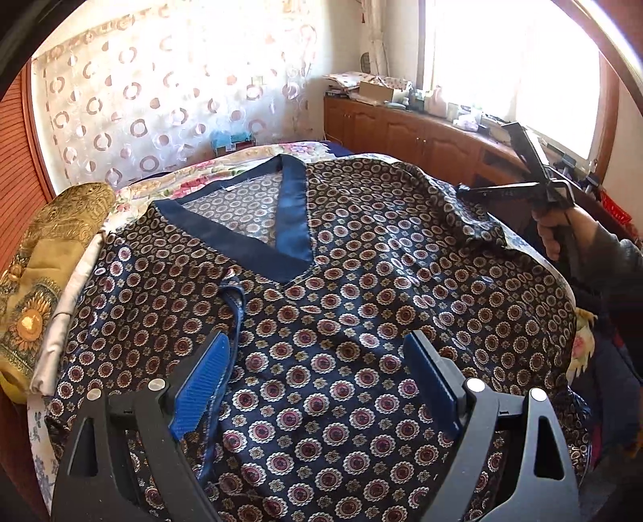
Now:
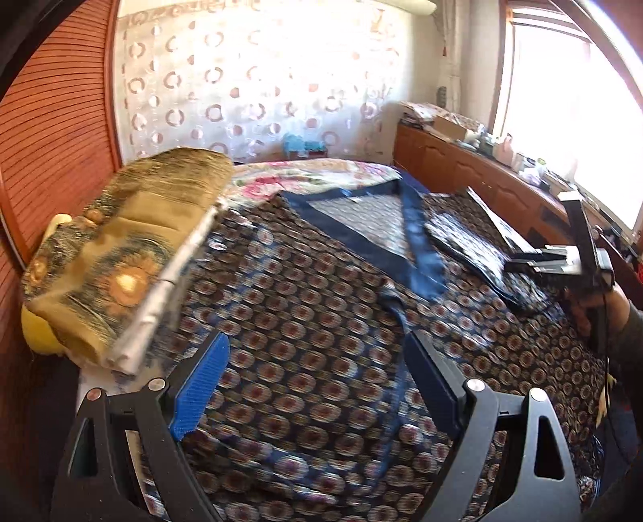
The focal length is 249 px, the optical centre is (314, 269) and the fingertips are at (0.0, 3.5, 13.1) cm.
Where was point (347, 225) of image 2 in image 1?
[212, 219]
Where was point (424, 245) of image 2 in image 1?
[295, 218]
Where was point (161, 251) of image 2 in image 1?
[48, 290]
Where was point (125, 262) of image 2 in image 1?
[26, 306]
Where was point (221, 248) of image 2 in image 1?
[101, 272]
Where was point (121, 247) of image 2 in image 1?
[25, 294]
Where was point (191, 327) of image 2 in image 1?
[73, 349]
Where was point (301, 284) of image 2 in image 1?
[153, 291]
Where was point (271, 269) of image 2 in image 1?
[132, 283]
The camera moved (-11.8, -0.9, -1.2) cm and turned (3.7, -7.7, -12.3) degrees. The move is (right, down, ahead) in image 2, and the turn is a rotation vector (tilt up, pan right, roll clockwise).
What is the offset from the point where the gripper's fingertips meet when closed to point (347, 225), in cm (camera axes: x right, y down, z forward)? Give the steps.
Match in image 1: (212, 219)
Lens distortion: too large to triangulate
Depth ≈ 32.2 cm
Right of the camera = (x - centre x) · depth / focal length = (347 - 314) · 32.2 / 249 = 4.3 cm
Down from the camera = (y - centre y) · depth / focal length = (225 - 269) · 32.2 / 249 = -5.7 cm
Offset = (right, down, depth) - fingertips = (4.3, -5.7, 32.2) - (0.0, 3.5, 13.1) = (4.3, -9.2, 19.1) cm
Between the fingers? no
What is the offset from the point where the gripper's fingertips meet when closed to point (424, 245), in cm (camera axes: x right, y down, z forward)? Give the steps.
Match in image 1: (295, 218)
Lens distortion: too large to triangulate
Depth ≈ 30.2 cm
Right of the camera ≈ 14.5 cm
Down from the camera ≈ -3.2 cm
Offset = (right, down, depth) - fingertips = (14.5, -3.2, 30.2) - (0.0, 3.5, 13.1) = (14.5, -6.7, 17.1) cm
Between the fingers? no
